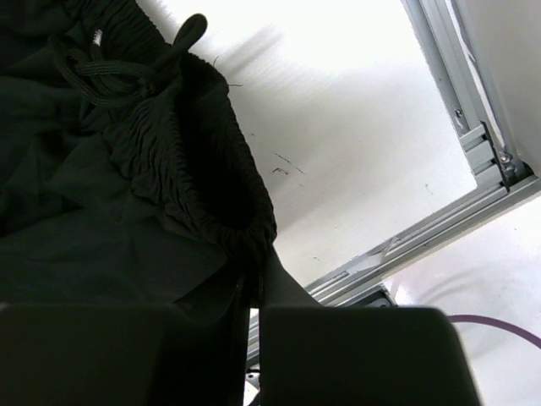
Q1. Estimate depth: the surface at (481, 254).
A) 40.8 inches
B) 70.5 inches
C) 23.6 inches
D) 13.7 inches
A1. D)

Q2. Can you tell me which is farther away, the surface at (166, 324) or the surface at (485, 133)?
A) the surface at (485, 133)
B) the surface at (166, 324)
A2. A)

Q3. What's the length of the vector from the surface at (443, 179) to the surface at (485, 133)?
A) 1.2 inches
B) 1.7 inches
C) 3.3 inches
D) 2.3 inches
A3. D)

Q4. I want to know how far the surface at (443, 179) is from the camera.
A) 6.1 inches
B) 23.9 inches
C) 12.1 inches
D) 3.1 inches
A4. C)

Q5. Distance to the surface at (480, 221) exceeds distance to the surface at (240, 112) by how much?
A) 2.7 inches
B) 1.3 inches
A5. A)

